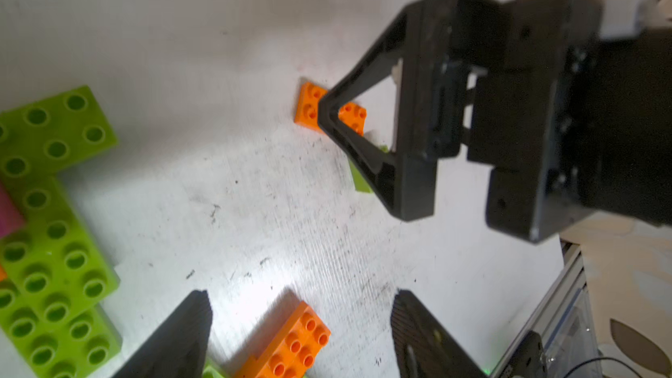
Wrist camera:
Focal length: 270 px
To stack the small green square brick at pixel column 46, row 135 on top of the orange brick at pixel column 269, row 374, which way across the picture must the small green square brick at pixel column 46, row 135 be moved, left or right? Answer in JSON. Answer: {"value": "right"}
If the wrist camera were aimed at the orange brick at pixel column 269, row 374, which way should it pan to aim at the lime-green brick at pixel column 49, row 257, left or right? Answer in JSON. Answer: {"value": "left"}
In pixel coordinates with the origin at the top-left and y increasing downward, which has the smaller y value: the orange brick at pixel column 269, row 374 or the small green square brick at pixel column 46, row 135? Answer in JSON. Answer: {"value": "the small green square brick"}
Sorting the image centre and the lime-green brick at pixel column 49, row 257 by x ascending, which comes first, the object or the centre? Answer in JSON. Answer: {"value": "the object"}
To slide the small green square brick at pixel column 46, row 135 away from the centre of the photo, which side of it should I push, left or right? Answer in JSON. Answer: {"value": "right"}
